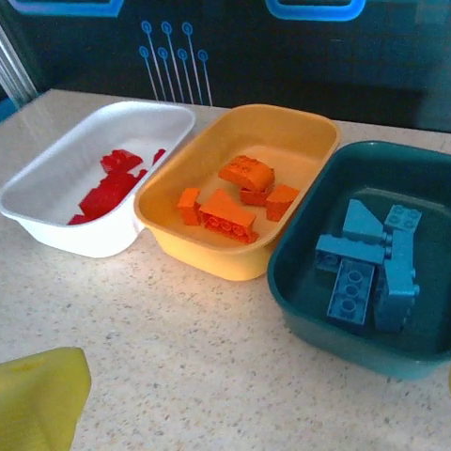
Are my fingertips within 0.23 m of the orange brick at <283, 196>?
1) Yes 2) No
2)

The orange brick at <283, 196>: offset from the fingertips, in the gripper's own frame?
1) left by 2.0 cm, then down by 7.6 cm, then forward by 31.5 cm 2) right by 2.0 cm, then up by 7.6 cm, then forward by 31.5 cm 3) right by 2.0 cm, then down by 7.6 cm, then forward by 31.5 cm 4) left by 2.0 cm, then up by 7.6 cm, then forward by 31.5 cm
3)

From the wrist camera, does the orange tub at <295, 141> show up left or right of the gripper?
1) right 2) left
1)

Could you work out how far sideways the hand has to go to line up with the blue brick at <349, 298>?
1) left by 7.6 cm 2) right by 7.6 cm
2)

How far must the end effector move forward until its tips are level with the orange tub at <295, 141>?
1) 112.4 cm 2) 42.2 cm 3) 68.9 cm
2)

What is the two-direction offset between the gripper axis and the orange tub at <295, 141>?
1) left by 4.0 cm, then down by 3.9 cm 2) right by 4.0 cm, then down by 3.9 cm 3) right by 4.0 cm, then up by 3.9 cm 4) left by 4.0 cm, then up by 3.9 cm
2)

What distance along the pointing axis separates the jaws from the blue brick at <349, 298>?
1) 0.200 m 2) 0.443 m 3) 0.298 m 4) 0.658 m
1)

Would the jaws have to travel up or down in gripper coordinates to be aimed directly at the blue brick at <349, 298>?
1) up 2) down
2)

